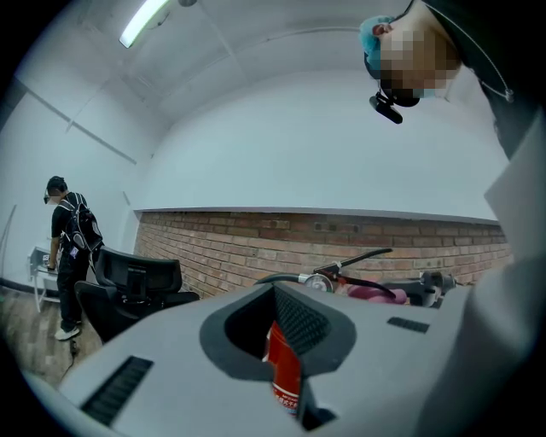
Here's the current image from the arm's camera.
The range from the camera to pixel 347,195 is 50.8 cm.
In the comparison between pixel 215,113 and pixel 201,167, the closer to the camera is pixel 201,167.
Along the camera's viewing axis, pixel 286,157 is 64.9 cm out.
The z-distance from the camera to pixel 284,230 is 71.0 cm.
Looking through the camera, pixel 172,240 is about 100.3 cm away.
